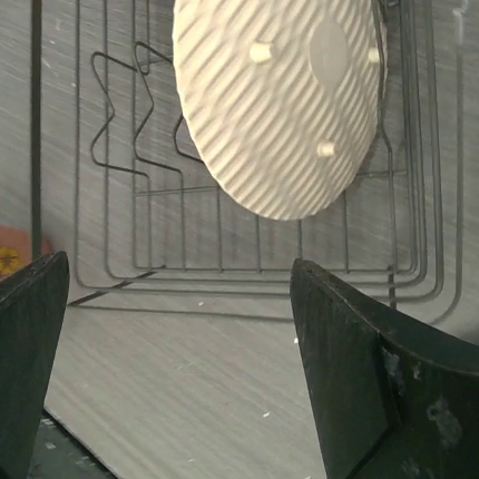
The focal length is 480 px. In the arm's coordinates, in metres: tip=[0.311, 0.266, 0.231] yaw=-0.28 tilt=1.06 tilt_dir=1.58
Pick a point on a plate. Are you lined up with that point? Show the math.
Plate: at (279, 60)
Spot straight below the gripper: (319, 267)
Gap right in the picture ~ 0.012 m (measured parallel to the ground, though from here the point appears left of the landing spot)
Gap up in the picture ~ 0.097 m
Picture right, in the arm's axes = (cos(yaw), sin(yaw)) = (cos(-0.28), sin(-0.28)) = (0.961, -0.276)
Picture up, in the arm's axes = (-sin(yaw), cos(yaw)) = (0.276, 0.961)
Move = gap right * picture right + gap up * picture up = 0.012 * (0.961, -0.276) + 0.097 * (0.276, 0.961) = (0.038, 0.090) m
Goal = tip + move = (0.311, 0.266) + (0.038, 0.090) = (0.349, 0.356) m
Length of the move = sqrt(0.038**2 + 0.090**2) = 0.098 m
Lined up (within 0.02 m)? 0.098 >= 0.02, so no
